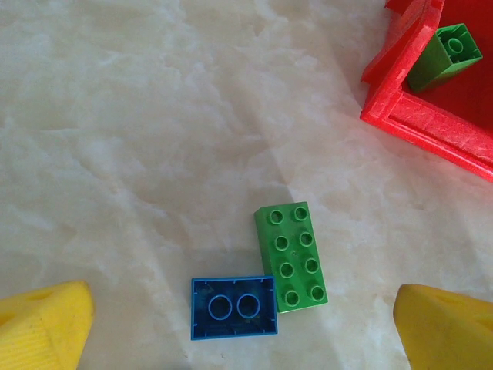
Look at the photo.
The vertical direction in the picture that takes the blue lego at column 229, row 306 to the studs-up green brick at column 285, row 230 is up.
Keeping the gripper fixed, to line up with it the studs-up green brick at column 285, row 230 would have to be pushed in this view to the left.
